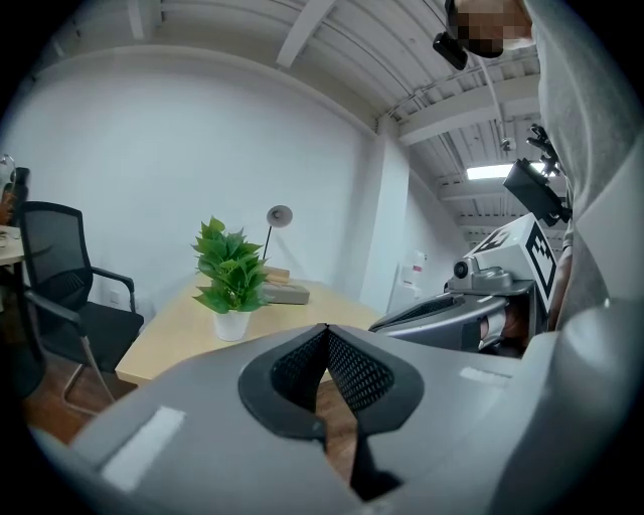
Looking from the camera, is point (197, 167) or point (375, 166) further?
point (375, 166)

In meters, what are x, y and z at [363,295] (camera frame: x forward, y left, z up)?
(1.361, -0.372, -0.375)

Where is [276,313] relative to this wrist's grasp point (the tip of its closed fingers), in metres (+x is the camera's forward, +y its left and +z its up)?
(0.453, 0.195, -0.177)

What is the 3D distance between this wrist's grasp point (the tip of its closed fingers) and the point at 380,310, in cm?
159.6

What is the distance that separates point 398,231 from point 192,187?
189.1 cm

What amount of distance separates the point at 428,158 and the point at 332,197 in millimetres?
2159

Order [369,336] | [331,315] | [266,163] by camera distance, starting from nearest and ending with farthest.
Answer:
[369,336] < [331,315] < [266,163]

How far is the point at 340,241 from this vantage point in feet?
4.79

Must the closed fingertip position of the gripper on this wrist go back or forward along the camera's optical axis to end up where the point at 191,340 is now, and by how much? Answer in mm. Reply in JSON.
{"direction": "forward", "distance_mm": 161}

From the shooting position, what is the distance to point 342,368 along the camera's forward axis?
8.5 centimetres

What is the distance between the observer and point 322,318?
621 millimetres

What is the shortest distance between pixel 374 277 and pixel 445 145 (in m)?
2.24

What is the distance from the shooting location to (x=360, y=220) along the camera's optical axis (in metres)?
1.51

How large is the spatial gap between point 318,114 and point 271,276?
5.289ft

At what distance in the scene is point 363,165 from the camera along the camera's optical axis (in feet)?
5.05

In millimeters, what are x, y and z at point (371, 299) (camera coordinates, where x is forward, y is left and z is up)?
(1413, -469, -432)

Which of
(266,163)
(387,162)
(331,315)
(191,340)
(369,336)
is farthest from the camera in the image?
(387,162)

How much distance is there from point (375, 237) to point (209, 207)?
54.57 inches

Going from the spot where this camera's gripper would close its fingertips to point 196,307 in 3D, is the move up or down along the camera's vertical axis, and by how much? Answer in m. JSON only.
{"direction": "down", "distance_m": 0.126}

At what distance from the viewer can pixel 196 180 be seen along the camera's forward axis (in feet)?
2.63

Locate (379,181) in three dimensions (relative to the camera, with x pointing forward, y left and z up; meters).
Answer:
(1.410, -0.572, 0.752)

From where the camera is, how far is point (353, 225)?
59.93 inches

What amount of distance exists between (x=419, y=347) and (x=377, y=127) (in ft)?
7.65

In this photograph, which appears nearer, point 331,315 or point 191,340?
point 191,340

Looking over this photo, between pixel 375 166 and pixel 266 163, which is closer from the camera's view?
pixel 266 163

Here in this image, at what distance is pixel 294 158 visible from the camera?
1.15 metres

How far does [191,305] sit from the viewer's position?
1.363 feet
